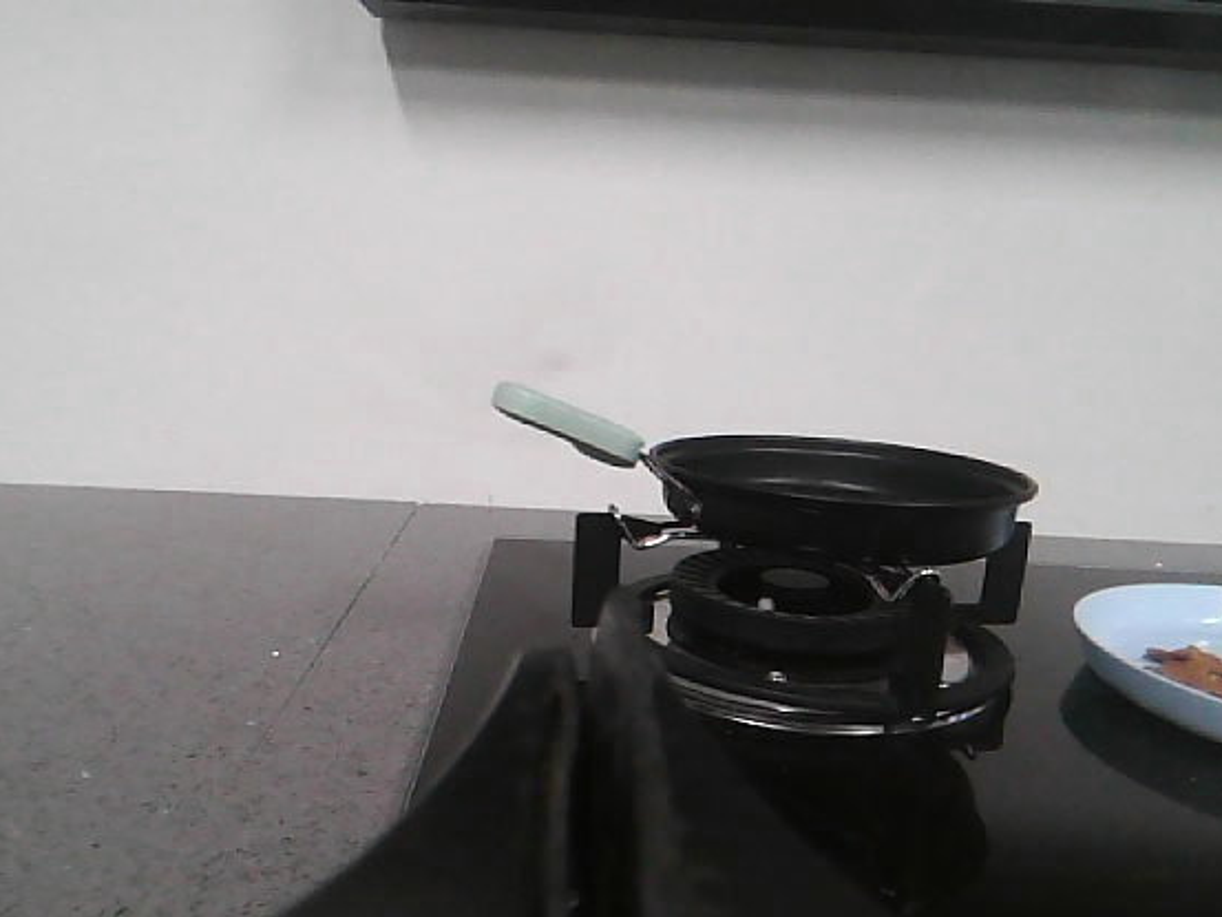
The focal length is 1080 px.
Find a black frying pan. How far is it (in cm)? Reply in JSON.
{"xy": [725, 496], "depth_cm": 41.7}
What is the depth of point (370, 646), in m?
0.492
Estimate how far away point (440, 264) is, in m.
0.723
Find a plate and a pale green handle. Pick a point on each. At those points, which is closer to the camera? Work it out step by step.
Plate: pixel (1123, 619), depth ~ 53.1 cm
Pale green handle: pixel (604, 440), depth ~ 42.8 cm
Comparison: 42.8 < 53.1
Closer: pale green handle
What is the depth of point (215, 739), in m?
0.394
